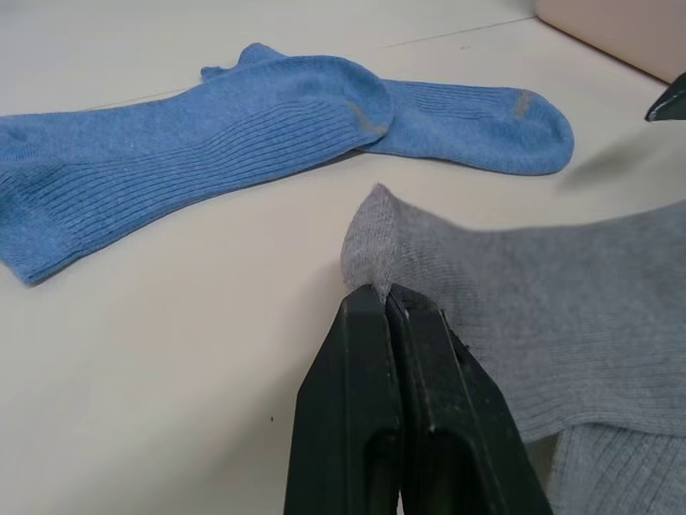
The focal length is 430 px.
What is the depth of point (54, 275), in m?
0.146
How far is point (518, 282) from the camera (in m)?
0.153
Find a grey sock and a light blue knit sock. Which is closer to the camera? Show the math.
Grey sock: at (570, 313), depth ≈ 14.9 cm
Light blue knit sock: at (498, 129), depth ≈ 24.3 cm
Compare the depths: 14.9 < 24.3
Answer: grey sock
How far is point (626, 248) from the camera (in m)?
0.179
